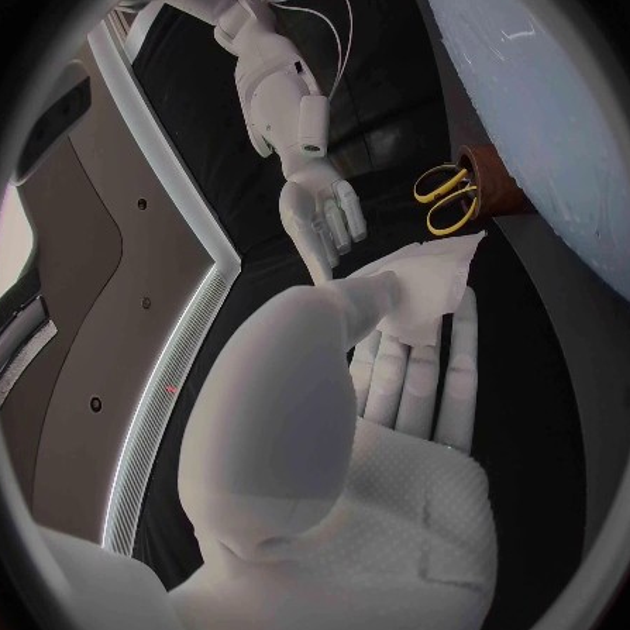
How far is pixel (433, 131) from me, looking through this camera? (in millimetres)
702

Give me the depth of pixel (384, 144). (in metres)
0.846

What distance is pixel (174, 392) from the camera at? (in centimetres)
102.4

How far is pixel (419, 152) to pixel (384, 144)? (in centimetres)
19.8

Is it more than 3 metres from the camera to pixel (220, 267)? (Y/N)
N

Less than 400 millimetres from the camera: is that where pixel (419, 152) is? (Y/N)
N

